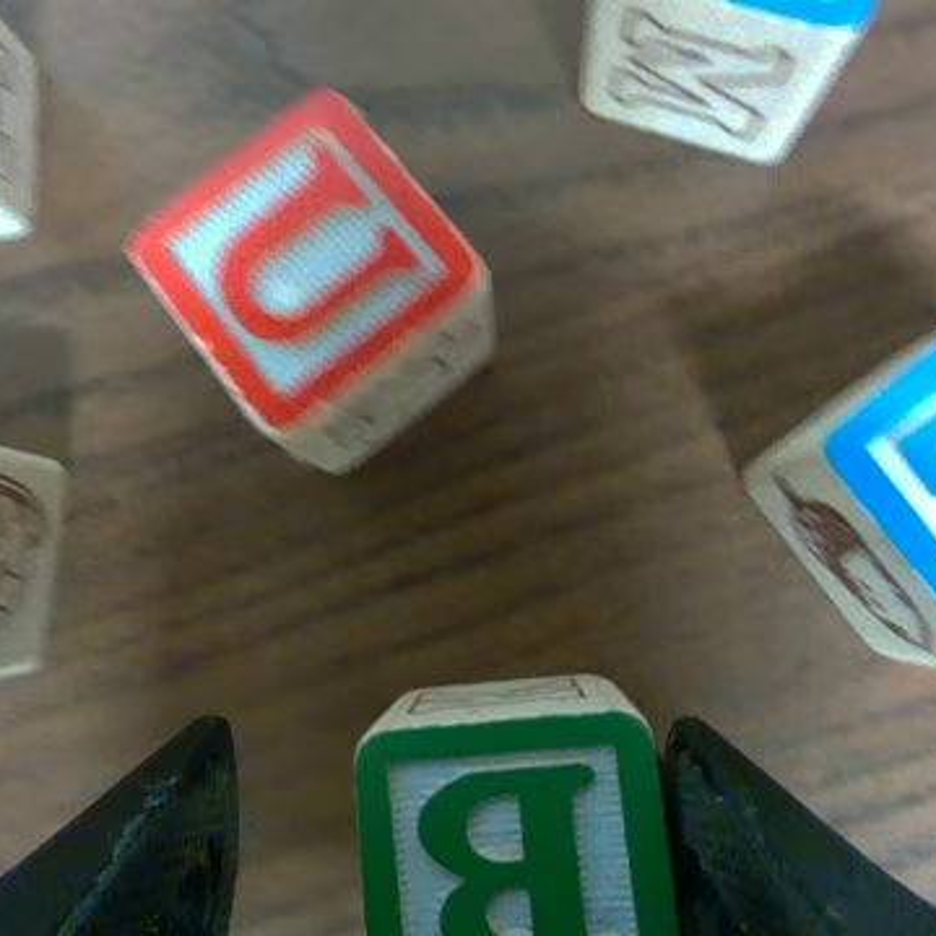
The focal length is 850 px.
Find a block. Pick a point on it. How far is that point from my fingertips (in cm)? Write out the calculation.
Where the fingertips would meet: at (429, 768), depth ≈ 9.5 cm
Block: at (313, 271), depth ≈ 9.1 cm
Ahead = object depth - fingertip depth = 9.1 - 9.5 = -0.4 cm
Right of the fingertips ≈ -1.2 cm
Down from the fingertips ≈ -5.5 cm
Distance = √(ahead² + right² + down²) = √((-0.4)² + (-1.2)² + (-5.5)²) = 5.6 cm
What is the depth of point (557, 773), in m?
0.075
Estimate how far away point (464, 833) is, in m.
0.075
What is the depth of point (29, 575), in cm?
11.3
